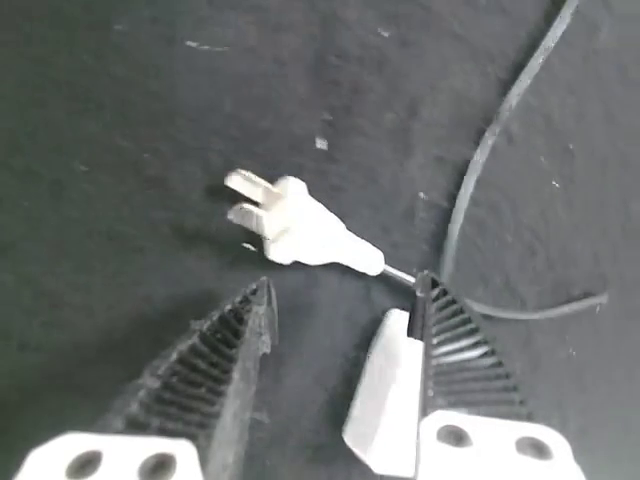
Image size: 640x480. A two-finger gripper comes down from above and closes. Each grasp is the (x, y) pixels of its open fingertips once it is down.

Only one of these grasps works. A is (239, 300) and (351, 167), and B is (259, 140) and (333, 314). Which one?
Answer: A

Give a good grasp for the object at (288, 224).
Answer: [[261, 290], [338, 173]]

